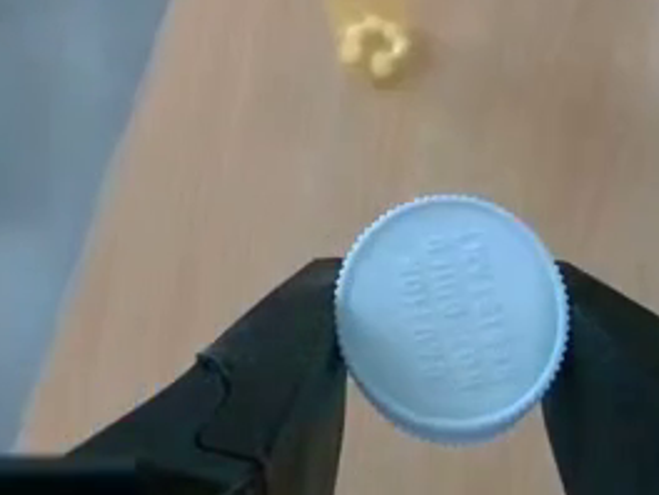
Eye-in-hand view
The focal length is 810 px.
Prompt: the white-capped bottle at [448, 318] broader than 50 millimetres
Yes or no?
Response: no

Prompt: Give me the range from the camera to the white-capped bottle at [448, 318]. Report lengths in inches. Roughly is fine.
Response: approximately 3 inches

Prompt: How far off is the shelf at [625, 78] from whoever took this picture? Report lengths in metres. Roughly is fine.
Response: approximately 0.23 metres

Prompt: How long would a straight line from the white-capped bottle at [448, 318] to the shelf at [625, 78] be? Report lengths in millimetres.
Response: approximately 158 millimetres

